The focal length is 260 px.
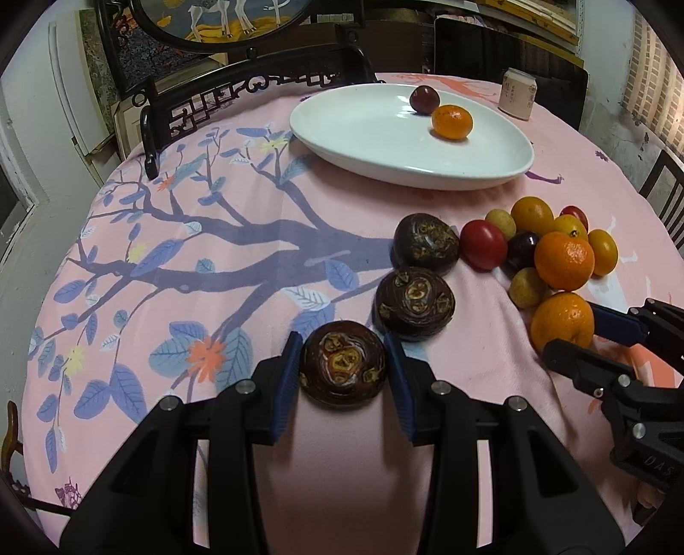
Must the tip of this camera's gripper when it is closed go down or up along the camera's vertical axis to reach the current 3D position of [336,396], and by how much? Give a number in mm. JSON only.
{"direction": "down", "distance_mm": 18}

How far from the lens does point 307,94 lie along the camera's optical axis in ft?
1.230

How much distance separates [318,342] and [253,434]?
0.174 feet

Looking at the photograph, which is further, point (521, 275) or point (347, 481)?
point (521, 275)

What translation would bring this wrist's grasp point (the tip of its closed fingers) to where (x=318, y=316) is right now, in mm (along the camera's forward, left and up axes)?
(8, 12, 10)

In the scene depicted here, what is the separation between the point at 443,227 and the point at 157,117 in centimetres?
40.6

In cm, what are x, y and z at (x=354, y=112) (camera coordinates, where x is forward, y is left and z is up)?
(28.6, -1.6, 19.7)

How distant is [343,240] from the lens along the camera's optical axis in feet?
0.558

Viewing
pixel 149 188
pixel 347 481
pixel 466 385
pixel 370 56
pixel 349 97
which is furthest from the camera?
pixel 370 56

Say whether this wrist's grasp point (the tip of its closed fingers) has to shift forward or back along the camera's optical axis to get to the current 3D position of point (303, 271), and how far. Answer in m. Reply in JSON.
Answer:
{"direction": "forward", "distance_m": 0.026}

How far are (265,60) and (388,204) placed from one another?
325 mm

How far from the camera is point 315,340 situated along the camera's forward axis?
11.2 cm

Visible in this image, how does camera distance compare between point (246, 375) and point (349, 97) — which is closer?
point (246, 375)

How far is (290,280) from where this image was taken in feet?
0.501

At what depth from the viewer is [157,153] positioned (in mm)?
282

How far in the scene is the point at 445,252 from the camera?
0.141 m

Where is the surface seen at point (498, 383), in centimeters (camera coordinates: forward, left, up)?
(11.0, -8.2, -5.9)

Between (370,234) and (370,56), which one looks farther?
(370,56)

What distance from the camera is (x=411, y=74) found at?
1.566 feet

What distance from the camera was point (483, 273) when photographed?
0.491 feet

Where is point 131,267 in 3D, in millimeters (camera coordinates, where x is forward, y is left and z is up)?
(173, 181, 2)

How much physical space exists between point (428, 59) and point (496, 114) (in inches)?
36.25

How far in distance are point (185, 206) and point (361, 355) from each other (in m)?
0.212

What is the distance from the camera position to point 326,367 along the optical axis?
0.104 meters

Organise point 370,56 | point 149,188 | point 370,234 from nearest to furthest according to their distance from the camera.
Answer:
point 370,234
point 149,188
point 370,56

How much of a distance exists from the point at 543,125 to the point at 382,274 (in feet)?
1.557

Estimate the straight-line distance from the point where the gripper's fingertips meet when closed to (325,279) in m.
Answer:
0.038
